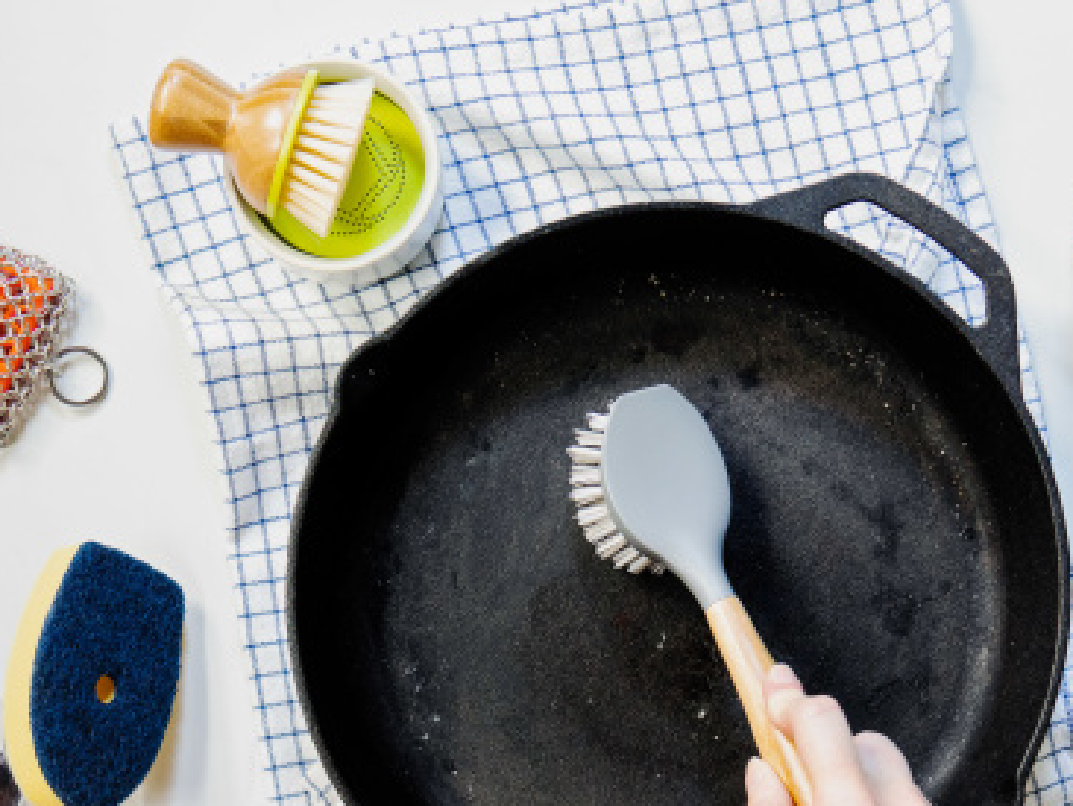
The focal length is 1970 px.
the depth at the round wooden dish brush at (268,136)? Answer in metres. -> About 0.744m from the camera.
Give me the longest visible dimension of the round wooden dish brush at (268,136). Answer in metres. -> Roughly 0.079m.
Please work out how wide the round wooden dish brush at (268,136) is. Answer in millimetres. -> Something like 51mm.
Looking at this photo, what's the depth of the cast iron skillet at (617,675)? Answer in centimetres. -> 80.0cm from the camera.
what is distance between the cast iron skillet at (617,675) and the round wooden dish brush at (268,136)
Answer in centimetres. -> roughly 25.1cm
